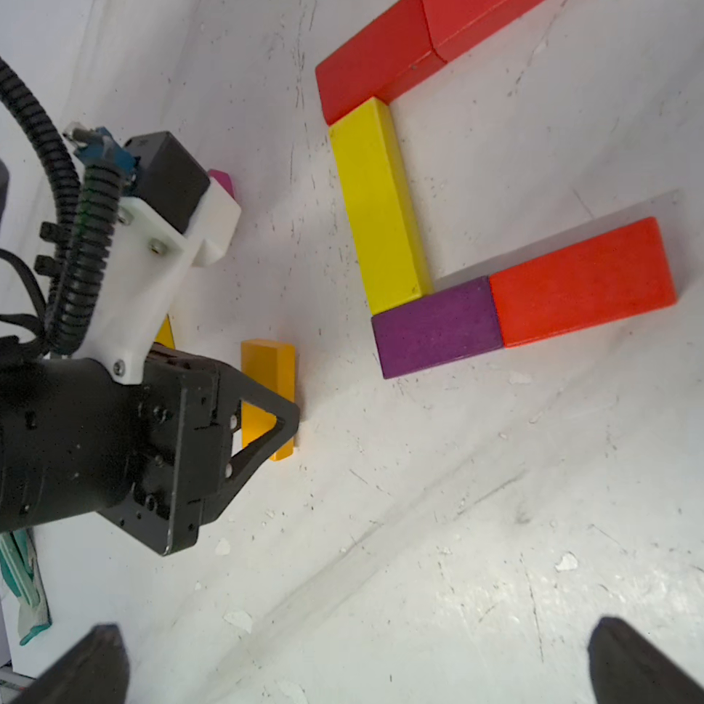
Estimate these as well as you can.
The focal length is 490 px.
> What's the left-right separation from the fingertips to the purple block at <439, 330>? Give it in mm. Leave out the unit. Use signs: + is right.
+36
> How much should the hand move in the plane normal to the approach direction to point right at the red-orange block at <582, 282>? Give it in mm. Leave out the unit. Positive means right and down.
[+84, -33]
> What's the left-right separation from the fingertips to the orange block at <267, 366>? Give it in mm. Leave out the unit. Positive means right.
-51
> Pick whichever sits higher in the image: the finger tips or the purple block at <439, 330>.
the purple block at <439, 330>
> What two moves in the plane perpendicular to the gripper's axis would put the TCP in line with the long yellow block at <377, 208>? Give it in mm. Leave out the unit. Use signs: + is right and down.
[+9, -48]
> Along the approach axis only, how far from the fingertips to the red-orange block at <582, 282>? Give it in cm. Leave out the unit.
11.6
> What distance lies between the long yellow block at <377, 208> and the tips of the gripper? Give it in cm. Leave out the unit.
18.2
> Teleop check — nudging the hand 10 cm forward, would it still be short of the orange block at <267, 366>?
yes
